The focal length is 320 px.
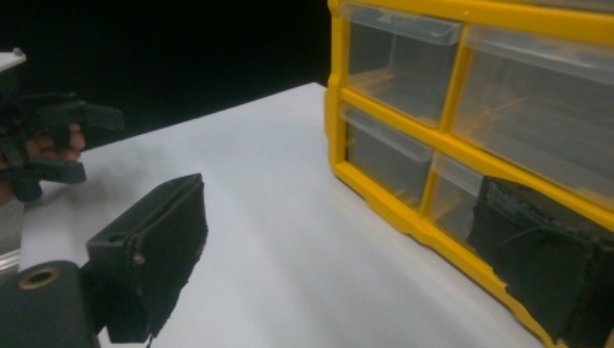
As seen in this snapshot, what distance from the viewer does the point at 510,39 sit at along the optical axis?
180mm

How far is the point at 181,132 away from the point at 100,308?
0.490 meters

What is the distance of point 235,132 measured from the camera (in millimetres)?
504

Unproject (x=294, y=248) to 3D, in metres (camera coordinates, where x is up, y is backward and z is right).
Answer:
(-0.076, -0.317, -0.012)

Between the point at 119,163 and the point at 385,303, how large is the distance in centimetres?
40.9

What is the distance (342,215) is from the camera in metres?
0.351

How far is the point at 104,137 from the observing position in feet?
1.669

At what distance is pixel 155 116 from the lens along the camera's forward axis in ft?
1.740

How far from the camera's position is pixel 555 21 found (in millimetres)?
161

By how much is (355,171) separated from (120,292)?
1.065 ft

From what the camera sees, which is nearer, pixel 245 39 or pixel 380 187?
pixel 380 187

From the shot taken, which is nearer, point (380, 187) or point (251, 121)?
point (380, 187)

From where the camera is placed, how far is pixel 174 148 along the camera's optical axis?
0.477 meters

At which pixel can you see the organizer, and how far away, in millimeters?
(464, 94), 225 millimeters

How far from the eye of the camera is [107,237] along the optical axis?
6.1 cm

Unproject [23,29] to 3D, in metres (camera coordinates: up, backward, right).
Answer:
(0.191, -0.418, -0.376)

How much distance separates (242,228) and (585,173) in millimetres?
289

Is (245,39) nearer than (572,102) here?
No
